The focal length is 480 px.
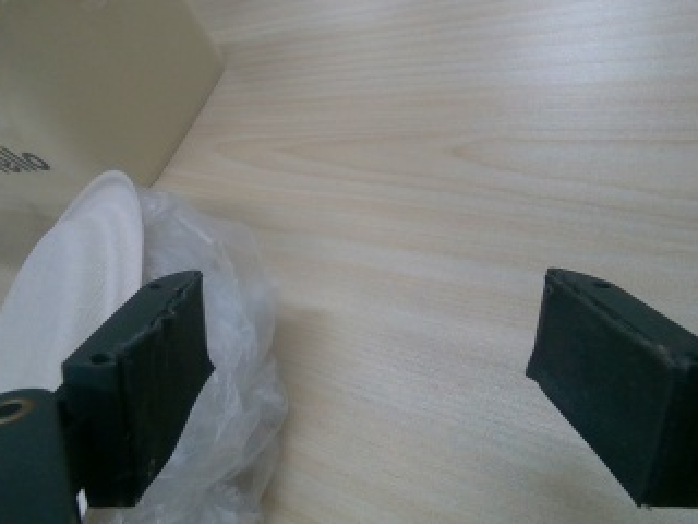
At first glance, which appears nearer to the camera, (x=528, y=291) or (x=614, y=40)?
(x=528, y=291)

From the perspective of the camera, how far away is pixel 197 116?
1.029 feet

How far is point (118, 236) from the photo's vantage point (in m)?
0.159

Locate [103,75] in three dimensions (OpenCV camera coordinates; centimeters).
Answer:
(-13.4, -10.2, 25.1)

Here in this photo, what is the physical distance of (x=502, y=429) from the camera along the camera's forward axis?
0.147m

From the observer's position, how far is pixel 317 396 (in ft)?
0.574

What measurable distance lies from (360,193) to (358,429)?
107 millimetres

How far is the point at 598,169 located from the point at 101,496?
18.7cm

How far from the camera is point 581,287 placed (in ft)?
0.287

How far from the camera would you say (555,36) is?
229 millimetres

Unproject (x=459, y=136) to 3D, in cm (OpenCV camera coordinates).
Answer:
(5.0, -5.7, 21.7)

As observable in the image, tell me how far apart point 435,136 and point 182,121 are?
17.1 cm

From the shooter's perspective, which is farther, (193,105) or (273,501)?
(193,105)

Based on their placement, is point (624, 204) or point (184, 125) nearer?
point (624, 204)

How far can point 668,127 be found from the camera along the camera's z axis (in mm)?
181

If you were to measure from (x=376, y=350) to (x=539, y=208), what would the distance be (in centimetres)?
8.2

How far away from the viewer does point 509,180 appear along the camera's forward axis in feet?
0.640

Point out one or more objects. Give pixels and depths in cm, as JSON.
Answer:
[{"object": "plate", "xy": [73, 289], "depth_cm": 15.0}]
